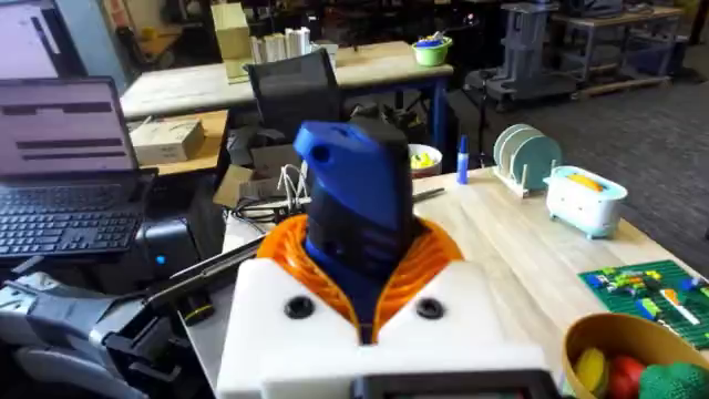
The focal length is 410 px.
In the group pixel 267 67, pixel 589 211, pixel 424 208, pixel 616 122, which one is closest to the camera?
pixel 589 211

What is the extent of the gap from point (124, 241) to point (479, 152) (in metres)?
2.206

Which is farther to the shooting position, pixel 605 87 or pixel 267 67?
pixel 605 87

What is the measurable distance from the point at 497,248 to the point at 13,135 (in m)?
1.132

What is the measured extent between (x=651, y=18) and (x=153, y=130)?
13.246 feet

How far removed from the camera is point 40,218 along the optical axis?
787 millimetres

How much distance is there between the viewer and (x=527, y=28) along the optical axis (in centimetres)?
332.4

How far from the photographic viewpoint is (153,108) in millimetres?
1503

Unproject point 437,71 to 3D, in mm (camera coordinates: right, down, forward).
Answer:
(390, -614, 2034)

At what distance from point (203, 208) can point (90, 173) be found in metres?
0.375

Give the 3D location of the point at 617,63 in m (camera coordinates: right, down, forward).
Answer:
(2.363, -1.191, 3.700)

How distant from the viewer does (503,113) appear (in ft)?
10.417

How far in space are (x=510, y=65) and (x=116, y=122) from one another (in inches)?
130.55

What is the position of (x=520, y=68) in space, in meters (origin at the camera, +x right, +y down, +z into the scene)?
(1.389, -1.086, 3.500)

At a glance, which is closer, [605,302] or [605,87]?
[605,302]

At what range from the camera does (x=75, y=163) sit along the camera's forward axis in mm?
1028

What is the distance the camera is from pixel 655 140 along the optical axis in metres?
2.652

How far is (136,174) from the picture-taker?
2.976ft

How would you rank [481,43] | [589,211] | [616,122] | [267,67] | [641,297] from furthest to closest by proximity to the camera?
[481,43]
[616,122]
[267,67]
[589,211]
[641,297]

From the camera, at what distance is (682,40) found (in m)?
3.637

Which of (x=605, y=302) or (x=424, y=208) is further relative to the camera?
(x=424, y=208)

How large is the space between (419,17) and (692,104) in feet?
7.410

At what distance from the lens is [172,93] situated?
165.7cm
